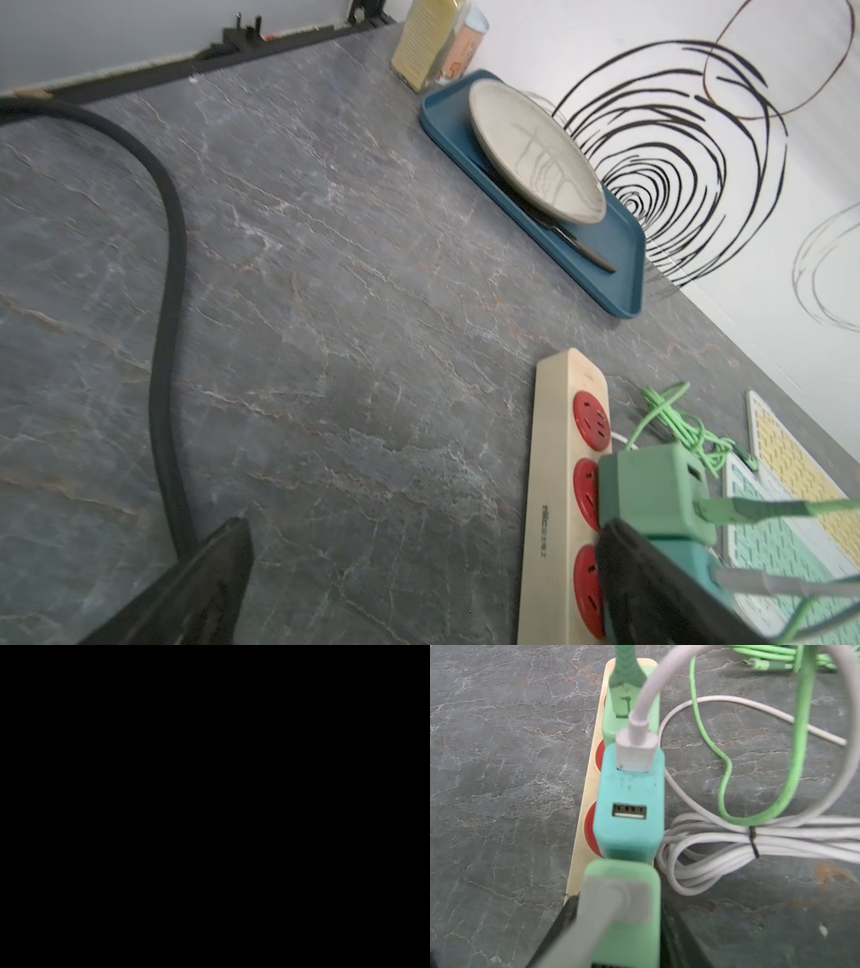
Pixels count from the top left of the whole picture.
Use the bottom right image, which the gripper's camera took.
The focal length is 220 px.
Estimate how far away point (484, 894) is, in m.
0.16
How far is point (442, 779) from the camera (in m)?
0.21
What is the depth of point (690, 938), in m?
0.07
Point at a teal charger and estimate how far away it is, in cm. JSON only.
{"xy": [629, 829], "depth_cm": 7.5}
